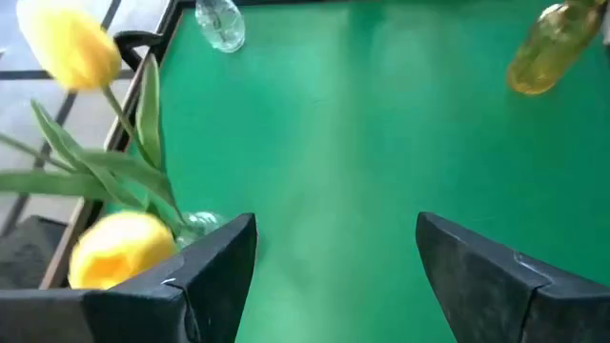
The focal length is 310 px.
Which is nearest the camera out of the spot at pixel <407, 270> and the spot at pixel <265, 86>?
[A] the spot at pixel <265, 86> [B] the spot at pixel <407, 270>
[B]
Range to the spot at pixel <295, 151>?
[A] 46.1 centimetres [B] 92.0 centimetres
[A]
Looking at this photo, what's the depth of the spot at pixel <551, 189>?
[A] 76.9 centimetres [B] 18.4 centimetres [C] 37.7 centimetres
[C]
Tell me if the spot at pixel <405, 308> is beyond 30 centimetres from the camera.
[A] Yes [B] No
[A]
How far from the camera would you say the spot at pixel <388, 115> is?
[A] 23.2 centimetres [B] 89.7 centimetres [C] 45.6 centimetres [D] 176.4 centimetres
[C]
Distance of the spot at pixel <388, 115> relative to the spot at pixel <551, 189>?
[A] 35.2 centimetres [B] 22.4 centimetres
[B]
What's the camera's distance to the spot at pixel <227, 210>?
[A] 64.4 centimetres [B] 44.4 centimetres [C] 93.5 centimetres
[B]
